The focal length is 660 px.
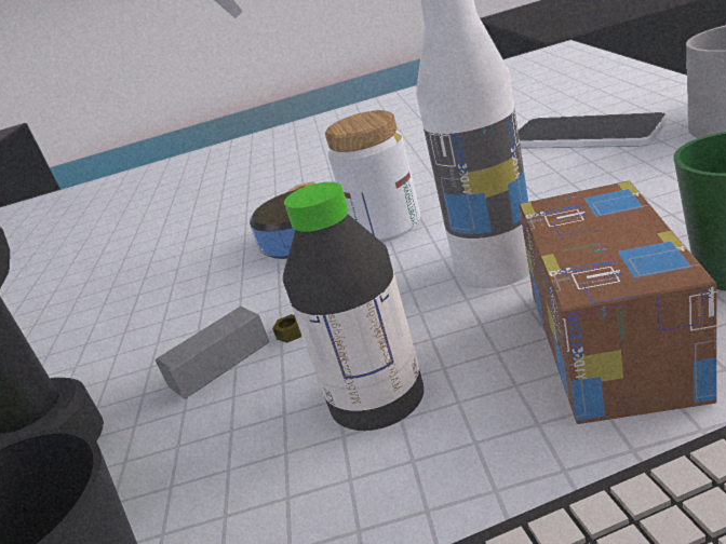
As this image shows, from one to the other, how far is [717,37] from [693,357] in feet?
1.378

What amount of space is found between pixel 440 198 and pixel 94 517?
0.973 feet

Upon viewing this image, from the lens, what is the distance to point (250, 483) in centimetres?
35.1

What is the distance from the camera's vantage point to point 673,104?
67.6 centimetres

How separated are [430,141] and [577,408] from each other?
7.64 inches

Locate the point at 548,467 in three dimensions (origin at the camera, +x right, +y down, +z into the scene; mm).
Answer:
(87, 93, 310)

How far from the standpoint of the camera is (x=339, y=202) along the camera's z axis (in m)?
0.321

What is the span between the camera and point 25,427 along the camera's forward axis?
1.277 ft

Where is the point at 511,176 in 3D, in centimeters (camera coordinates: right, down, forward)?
(9.6, -6.2, 42.5)

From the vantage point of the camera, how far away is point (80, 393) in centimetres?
41.2

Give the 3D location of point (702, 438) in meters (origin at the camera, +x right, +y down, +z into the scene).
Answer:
(0.147, 0.072, 0.284)

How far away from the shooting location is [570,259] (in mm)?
331

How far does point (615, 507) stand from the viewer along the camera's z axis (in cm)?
26.2

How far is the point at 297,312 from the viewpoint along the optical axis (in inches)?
13.39

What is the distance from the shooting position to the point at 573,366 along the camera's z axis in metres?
0.311

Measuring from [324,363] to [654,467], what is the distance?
16.4cm
